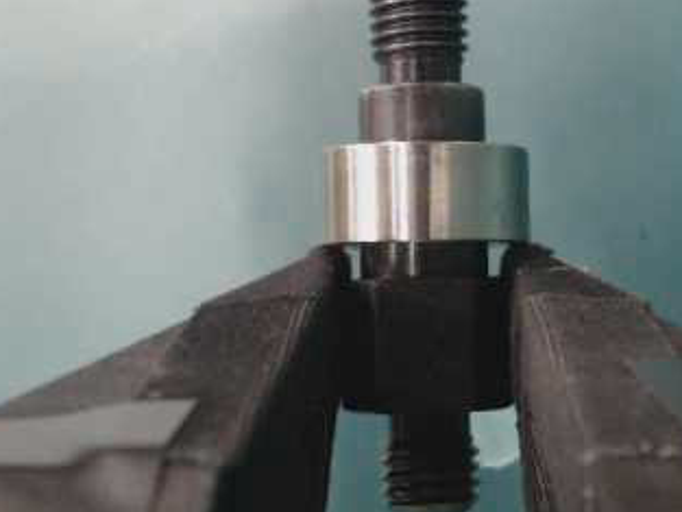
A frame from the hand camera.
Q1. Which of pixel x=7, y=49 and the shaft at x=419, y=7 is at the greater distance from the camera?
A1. It would be pixel x=7, y=49.

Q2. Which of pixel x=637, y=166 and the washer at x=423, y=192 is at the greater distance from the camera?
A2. It would be pixel x=637, y=166.

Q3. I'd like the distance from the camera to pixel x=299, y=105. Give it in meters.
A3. Maybe 0.255 m.

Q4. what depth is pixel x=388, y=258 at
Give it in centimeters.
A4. That's 15.3 cm.

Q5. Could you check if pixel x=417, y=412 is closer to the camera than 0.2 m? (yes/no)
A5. yes

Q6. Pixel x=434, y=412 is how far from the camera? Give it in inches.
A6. 5.9 in from the camera.

